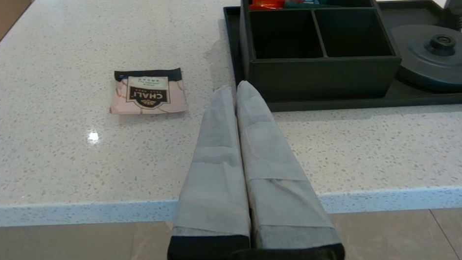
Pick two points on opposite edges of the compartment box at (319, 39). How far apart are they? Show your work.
True size ~ 11.1 cm
Edges: (319, 8), (320, 98)
Size in pixels = sqrt((320 - 319)**2 + (98 - 8)**2) = 90 px
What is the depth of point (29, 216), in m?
0.308
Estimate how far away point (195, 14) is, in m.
0.555
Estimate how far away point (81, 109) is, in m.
0.389
